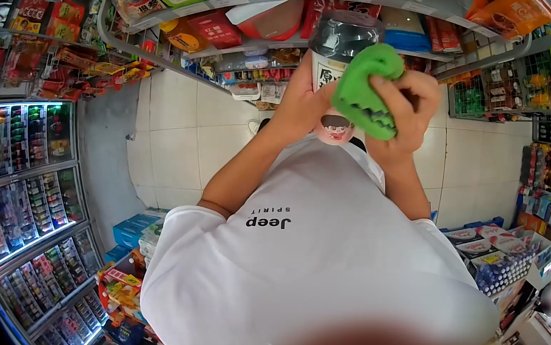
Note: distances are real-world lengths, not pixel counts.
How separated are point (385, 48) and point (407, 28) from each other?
0.357m

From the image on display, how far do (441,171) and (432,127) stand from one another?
1.183 ft

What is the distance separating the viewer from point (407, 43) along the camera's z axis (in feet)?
1.174

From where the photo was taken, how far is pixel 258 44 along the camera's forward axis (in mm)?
423

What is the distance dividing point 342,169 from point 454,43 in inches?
16.94

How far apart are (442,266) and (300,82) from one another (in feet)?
0.930

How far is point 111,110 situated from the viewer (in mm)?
1602

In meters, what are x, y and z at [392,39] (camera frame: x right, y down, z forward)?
(0.250, -0.287, 0.356)

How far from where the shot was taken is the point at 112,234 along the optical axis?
1744mm

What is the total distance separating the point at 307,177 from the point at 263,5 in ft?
0.894

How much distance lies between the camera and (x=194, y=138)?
63.55 inches

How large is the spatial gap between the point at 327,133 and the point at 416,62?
0.489 metres

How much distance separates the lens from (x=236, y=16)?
0.814 ft

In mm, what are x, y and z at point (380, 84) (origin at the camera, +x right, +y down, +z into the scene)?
(87, -72, 155)

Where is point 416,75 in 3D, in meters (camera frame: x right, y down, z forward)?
(0.130, -0.088, 0.156)

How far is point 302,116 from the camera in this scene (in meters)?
0.235

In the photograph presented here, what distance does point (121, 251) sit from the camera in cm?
117.9

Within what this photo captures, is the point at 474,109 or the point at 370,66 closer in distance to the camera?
the point at 370,66

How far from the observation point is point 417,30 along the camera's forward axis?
0.342m
